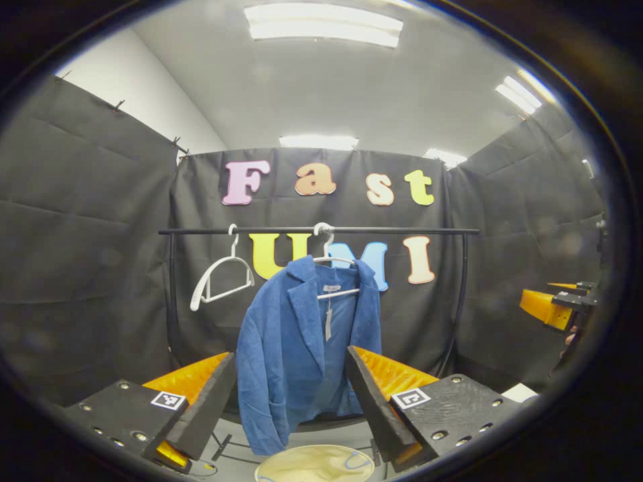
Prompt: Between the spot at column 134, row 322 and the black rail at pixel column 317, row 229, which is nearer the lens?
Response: The black rail at pixel column 317, row 229

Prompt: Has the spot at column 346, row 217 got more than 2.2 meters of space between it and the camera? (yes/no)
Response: No

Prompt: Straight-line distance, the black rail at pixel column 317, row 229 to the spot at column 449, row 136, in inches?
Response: 120.5 inches

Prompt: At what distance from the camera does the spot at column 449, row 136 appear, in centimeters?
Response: 228.9 centimeters

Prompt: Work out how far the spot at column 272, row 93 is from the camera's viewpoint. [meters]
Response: 1.924 meters

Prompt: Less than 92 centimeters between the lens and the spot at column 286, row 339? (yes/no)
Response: Yes

